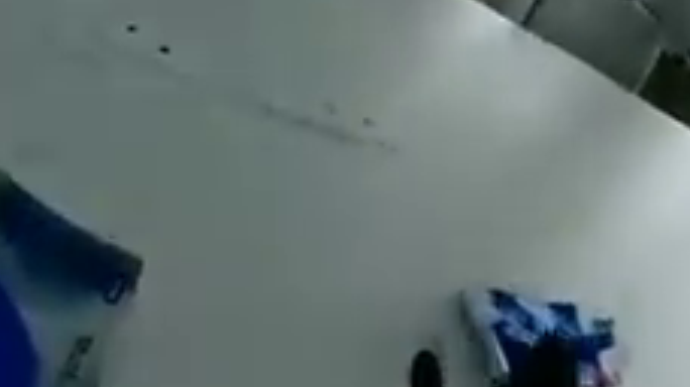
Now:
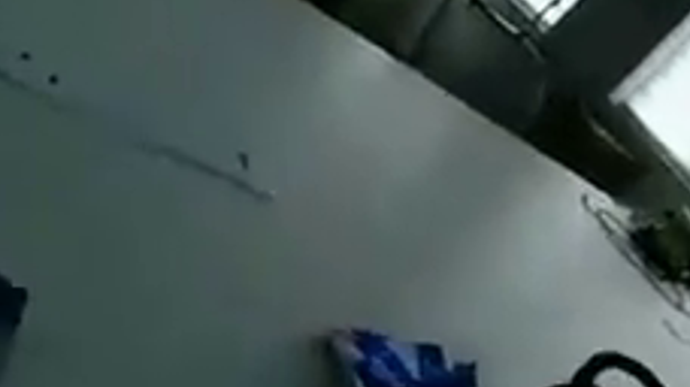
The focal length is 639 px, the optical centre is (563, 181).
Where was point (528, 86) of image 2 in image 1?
[640, 44]
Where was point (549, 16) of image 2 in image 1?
out of view
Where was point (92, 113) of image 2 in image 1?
[204, 84]
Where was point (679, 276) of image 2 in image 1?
out of view
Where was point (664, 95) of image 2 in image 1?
out of view
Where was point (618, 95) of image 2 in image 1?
out of view
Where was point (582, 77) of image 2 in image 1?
out of view
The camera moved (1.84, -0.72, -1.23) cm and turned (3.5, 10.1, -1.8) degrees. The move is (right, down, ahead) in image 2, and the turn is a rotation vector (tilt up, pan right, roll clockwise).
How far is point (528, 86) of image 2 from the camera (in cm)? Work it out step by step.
Match in image 1: (640, 44)
Lens distortion: small
With the camera's turn undone = (640, 44) rotated by (-3.5, -10.1, 1.8) degrees = (530, 86)
Shift in x = 530 - 528 = 2 px, too small to triangulate
Depth by eye: about 174.6 cm
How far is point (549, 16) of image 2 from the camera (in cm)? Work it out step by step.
Match in image 1: out of view, so can't triangulate
Depth by eye: about 347.8 cm
